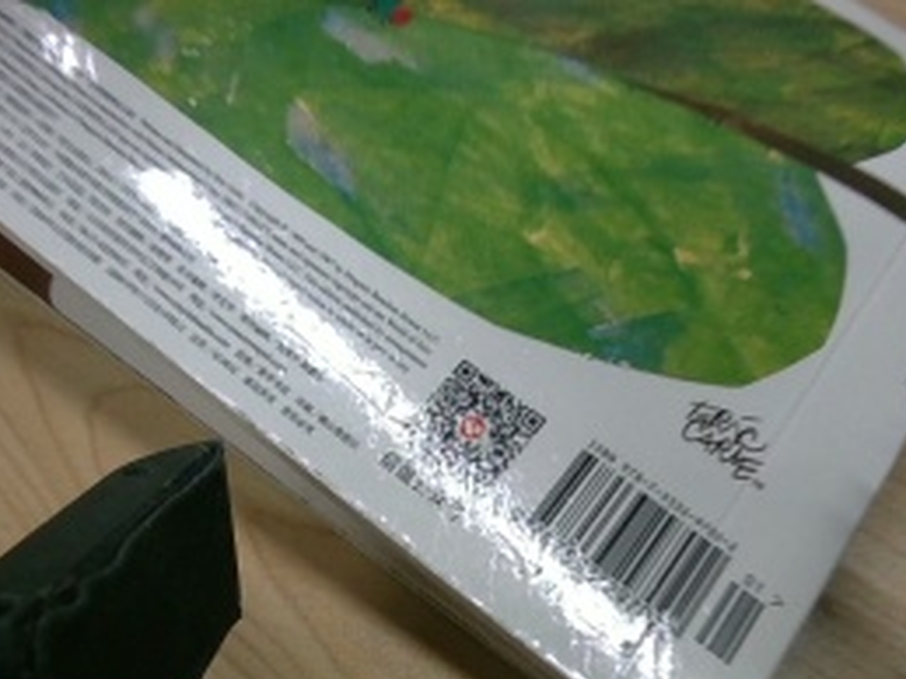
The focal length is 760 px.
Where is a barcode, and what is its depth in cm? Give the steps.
Pixel: (610, 526)
Edge pixels: (557, 487), (703, 601)
Size in pixels = √((703 - 557)² + (601 - 487)²) = 185 px
Actual size ≈ 2.3 cm
Distance from the camera = focal length · actual size / size in pixels = 760 · 2.3 / 185 = 9.4 cm
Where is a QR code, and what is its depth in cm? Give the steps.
Pixel: (480, 428)
Edge pixels: (431, 397), (514, 456)
Size in pixels = √((514 - 431)² + (456 - 397)²) = 102 px
Actual size ≈ 1.4 cm
Distance from the camera = focal length · actual size / size in pixels = 760 · 1.4 / 102 = 10.4 cm
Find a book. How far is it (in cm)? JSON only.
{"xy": [547, 260], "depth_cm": 11.2}
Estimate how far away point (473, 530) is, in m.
0.10
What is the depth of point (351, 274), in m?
0.11
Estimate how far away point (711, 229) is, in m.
0.12
